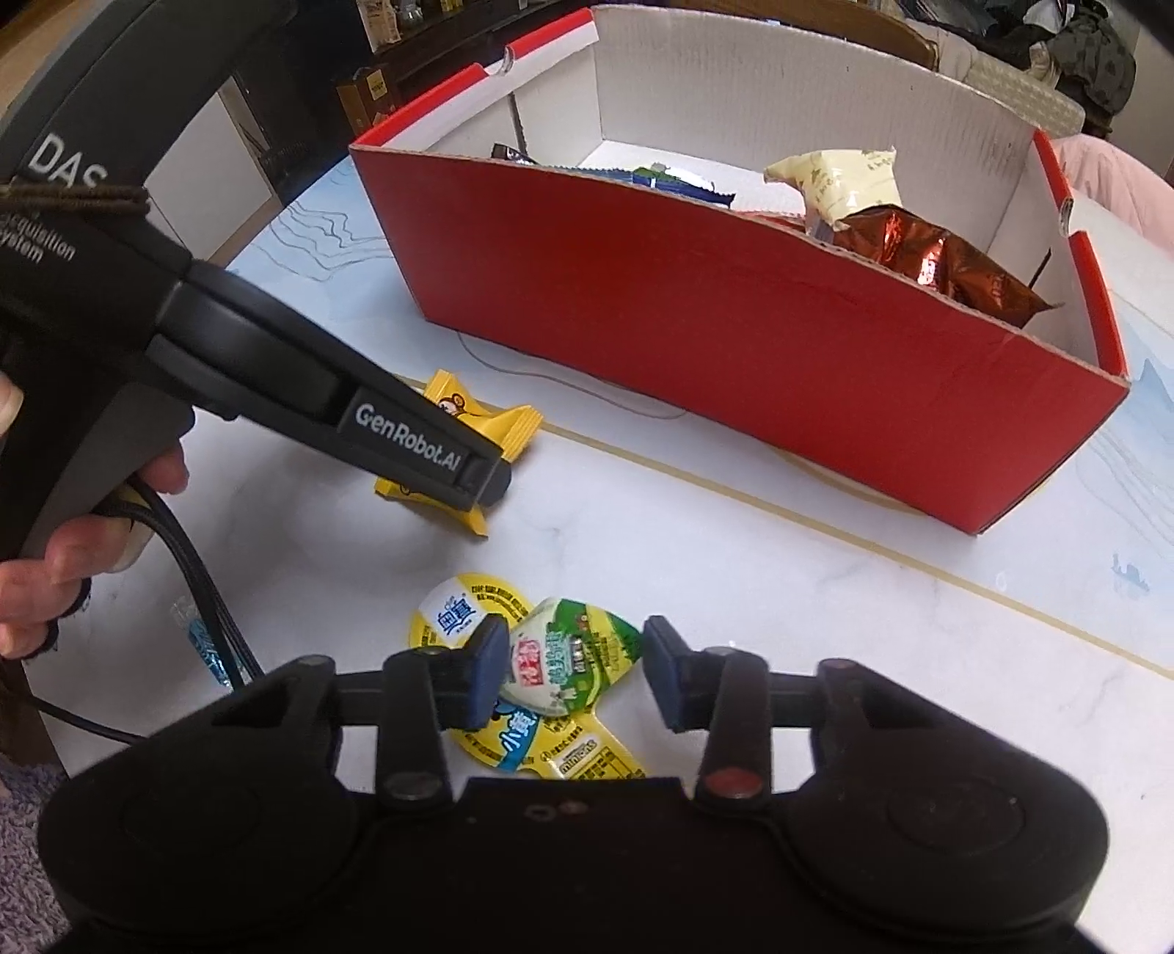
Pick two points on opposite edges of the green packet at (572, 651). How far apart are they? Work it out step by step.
Real span ≈ 3.6 cm
Endpoints: (553, 716), (586, 604)
Span in pixels = sqrt((586 - 553)^2 + (716 - 604)^2) = 117 px
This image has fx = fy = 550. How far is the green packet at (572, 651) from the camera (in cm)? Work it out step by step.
Distance = focal length * real span / span in pixels = 550 * 3.6 / 117 = 16.9 cm
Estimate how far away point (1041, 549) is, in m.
0.18
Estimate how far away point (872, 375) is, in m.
0.15
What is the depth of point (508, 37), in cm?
227.1
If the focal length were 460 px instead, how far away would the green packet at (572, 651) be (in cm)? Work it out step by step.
Distance = focal length * real span / span in pixels = 460 * 3.6 / 117 = 14.2 cm
